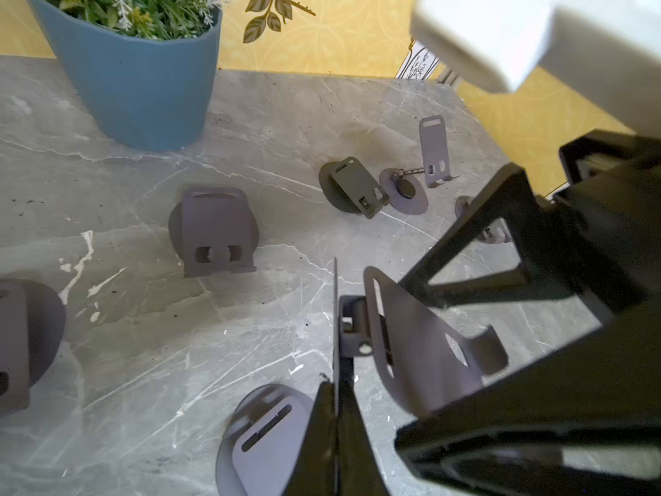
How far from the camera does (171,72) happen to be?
218 mm

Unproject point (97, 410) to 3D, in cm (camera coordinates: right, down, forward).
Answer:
(-15.8, 10.3, 19.0)

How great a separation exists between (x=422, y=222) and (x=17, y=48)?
1.643ft

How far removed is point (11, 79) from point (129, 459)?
0.348 m

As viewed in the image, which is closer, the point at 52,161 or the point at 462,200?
the point at 52,161

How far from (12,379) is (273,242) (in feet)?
0.658

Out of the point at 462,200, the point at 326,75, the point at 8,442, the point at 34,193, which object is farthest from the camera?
the point at 326,75

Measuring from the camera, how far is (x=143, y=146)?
27.8cm

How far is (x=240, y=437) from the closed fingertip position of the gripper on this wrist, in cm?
16.0

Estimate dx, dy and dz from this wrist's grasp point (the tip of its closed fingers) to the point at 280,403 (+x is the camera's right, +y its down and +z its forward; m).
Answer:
(-0.038, 0.064, 0.119)

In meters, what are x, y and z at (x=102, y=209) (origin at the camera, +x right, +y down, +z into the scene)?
(-0.204, -0.032, 0.247)

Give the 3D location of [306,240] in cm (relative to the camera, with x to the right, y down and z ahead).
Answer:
(-2.7, -0.9, 31.6)

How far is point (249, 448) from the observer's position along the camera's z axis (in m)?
0.198

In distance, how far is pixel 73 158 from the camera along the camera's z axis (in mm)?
256

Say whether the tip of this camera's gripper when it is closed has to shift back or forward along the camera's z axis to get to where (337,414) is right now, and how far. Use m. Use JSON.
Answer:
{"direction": "back", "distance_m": 0.018}

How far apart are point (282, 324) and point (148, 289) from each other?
0.117m

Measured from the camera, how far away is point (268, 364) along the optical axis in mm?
243

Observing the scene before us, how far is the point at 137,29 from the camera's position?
0.197 meters

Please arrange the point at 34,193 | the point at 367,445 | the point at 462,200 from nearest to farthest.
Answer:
the point at 367,445, the point at 34,193, the point at 462,200

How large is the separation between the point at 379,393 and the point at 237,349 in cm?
13.9

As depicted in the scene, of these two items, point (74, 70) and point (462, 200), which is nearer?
point (74, 70)

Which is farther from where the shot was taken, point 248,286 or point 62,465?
point 248,286

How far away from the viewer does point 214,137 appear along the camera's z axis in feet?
1.085

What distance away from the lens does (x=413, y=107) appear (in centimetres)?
55.8

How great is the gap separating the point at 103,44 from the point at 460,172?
0.510m

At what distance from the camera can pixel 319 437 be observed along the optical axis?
0.071 m

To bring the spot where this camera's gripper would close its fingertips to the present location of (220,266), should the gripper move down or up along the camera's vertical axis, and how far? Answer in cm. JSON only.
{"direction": "up", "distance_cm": 3.3}
